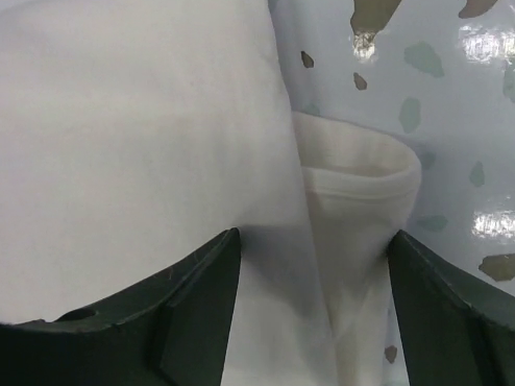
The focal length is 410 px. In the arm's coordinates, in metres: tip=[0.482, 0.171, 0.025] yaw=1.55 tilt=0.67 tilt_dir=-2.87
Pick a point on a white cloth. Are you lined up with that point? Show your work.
White cloth: at (136, 131)
Going straight down, the gripper lands at: (313, 240)
Gap right in the image ~ -0.071 m
Gap up in the image ~ 0.038 m
Image right, in the arm's axes = (cos(yaw), sin(yaw)) = (cos(1.55), sin(1.55)) = (0.021, 1.000)
Image up, in the arm's axes = (-sin(yaw), cos(yaw)) = (-1.000, 0.021)
Move = gap right * image right + gap up * image up = -0.071 * (0.021, 1.000) + 0.038 * (-1.000, 0.021) = (-0.039, -0.070) m
Target = tip + move = (0.482, 0.171) + (-0.039, -0.070) = (0.443, 0.101) m
Length of the move = sqrt((-0.039)**2 + (-0.070)**2) = 0.080 m
Lined up (within 0.02 m)? 0.080 >= 0.02, so no
